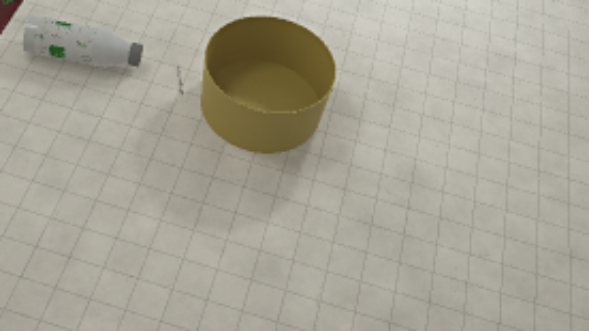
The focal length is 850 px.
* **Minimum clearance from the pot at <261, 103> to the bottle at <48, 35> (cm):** 9
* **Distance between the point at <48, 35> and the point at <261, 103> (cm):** 29
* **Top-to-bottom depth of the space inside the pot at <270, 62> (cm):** 8
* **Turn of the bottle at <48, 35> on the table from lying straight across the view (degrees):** 6
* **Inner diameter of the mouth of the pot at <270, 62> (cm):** 16
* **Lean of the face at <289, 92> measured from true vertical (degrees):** 90
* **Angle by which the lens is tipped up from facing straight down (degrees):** 38
